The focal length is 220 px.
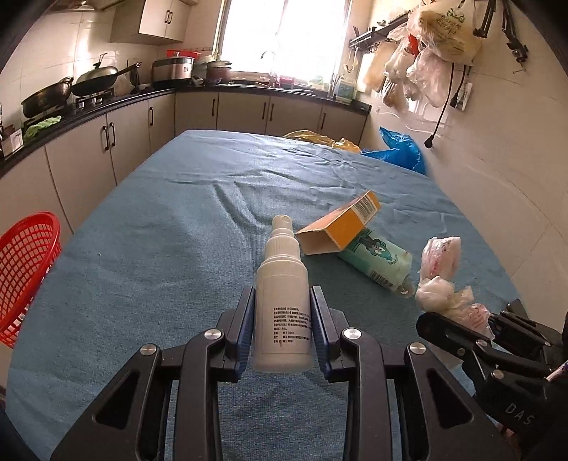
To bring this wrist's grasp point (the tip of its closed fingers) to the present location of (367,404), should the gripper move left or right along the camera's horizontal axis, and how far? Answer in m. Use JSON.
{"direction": "right", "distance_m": 0.024}

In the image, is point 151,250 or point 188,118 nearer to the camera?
point 151,250

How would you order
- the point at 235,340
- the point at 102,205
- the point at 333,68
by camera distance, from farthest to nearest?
the point at 333,68, the point at 102,205, the point at 235,340

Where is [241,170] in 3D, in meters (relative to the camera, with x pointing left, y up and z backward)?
(0.064, 0.102, -0.329)

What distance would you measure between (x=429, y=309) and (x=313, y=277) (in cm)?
10.4

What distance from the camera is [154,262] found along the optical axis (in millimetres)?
166

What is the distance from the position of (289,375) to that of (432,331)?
0.10 metres

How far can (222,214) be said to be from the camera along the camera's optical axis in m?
0.23

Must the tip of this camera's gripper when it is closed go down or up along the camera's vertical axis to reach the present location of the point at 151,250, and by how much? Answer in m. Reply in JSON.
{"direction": "up", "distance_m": 0.020}

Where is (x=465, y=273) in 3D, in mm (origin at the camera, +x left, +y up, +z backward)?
(-267, -57, -230)

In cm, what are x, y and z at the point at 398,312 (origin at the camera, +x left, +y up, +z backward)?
(-10.6, -7.1, -17.0)

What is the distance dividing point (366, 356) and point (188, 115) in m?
1.75

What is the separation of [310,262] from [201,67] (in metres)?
2.03

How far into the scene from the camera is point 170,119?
1.29 m

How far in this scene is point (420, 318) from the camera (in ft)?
0.36

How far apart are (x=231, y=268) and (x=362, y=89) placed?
71.85 inches

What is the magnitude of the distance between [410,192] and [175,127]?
167.0 cm

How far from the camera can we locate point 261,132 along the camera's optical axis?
4.778ft

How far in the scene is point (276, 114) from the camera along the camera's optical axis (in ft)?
4.48

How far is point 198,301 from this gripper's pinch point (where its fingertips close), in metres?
0.07

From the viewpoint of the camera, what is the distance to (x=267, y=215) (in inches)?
9.71

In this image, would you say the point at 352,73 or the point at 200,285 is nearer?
the point at 200,285

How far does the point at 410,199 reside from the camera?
37.3cm

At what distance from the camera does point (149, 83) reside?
3.779 feet

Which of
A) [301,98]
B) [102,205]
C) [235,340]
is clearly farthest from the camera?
[301,98]

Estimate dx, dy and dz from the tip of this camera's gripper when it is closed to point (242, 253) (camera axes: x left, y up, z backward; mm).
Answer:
(36, 18, -66)

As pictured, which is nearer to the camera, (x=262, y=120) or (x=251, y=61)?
(x=262, y=120)
